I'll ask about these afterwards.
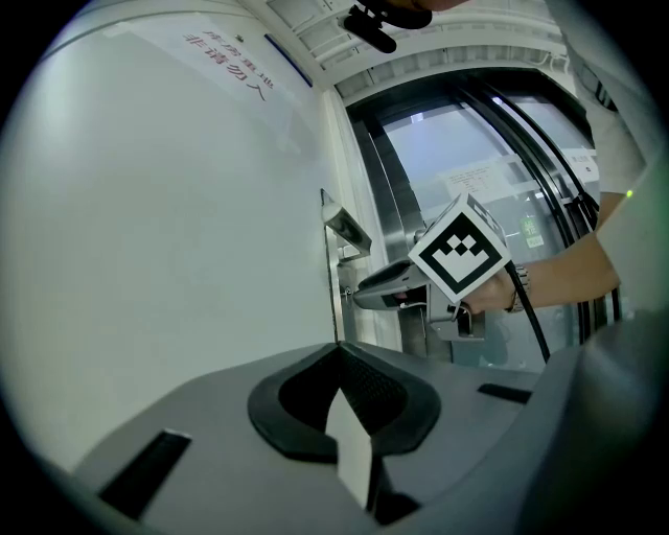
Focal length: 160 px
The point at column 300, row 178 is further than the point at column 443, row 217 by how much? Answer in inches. 4.9
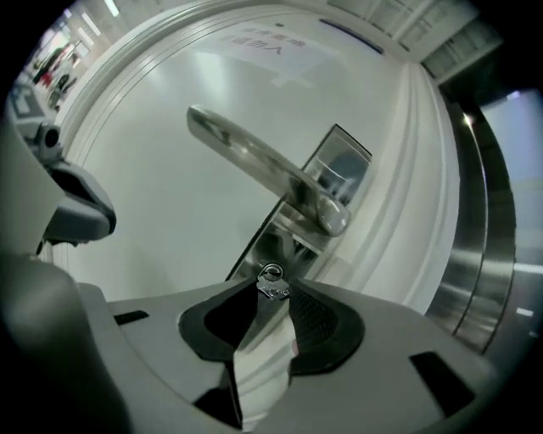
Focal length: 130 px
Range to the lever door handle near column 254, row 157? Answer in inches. 2.7
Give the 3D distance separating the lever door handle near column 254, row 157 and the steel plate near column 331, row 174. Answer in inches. 4.1
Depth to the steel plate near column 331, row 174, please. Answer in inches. 5.4
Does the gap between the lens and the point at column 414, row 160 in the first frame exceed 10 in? yes
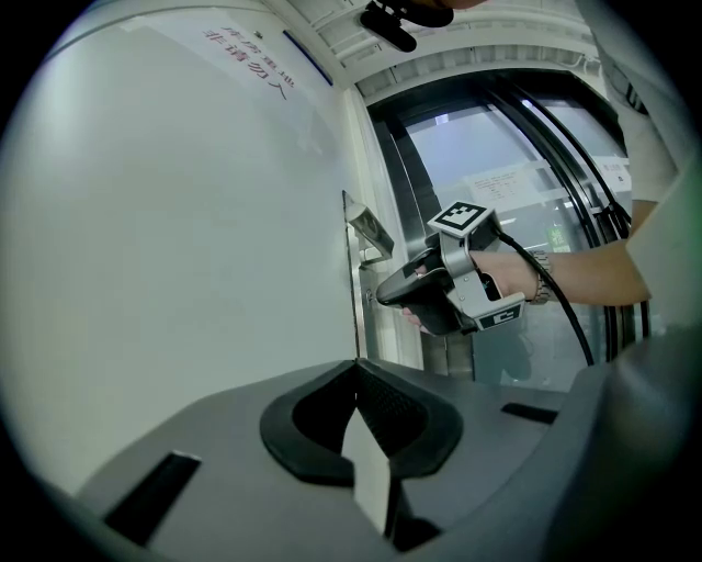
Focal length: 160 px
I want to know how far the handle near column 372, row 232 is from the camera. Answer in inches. 7.3
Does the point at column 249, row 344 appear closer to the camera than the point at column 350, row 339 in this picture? yes
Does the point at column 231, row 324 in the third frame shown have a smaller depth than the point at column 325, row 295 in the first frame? yes
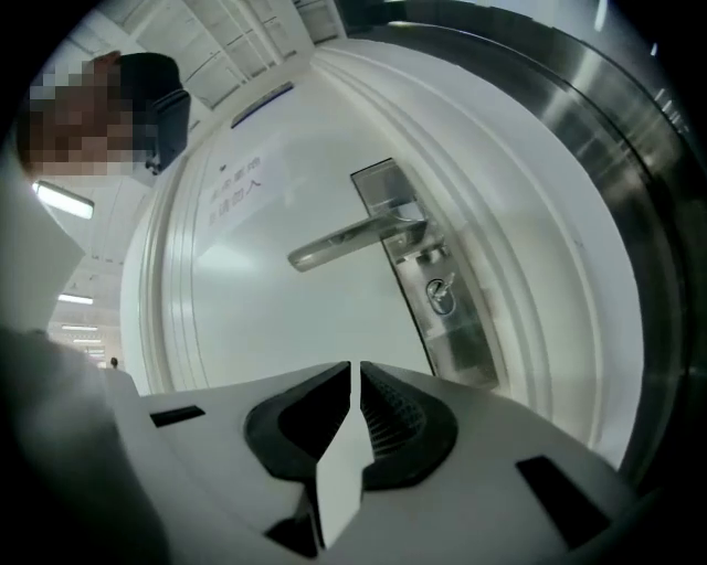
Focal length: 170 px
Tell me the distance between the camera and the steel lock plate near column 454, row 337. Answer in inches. 6.0
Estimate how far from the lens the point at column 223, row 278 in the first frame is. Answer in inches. 4.1
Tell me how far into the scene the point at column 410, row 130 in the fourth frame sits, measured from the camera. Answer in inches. 6.8
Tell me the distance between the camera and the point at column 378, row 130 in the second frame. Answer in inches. 5.9
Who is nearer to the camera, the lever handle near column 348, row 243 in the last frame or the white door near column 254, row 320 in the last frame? lever handle
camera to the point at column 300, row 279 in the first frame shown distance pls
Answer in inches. 7.3
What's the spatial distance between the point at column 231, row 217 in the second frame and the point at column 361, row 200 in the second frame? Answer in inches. 6.3
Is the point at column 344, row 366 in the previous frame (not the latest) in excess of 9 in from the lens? no
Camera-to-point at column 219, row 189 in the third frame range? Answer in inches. 3.8
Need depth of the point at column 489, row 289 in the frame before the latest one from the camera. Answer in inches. 5.7
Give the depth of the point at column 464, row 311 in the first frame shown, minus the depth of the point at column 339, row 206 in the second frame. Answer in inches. 3.1
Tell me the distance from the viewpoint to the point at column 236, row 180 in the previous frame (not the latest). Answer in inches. 4.3
